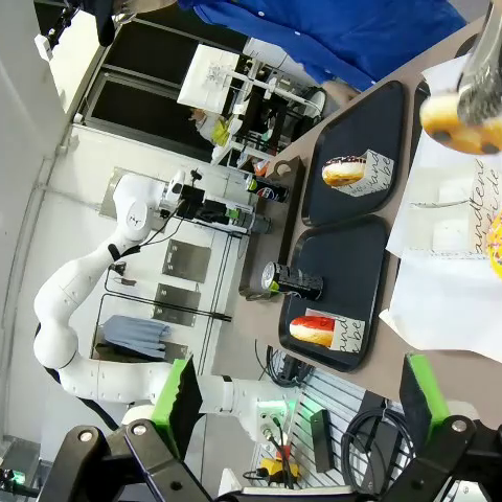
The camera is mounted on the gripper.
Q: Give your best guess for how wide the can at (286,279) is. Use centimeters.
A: 4.9cm.
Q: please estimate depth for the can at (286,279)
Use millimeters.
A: 691mm.
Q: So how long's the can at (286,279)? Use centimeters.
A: 11.9cm.
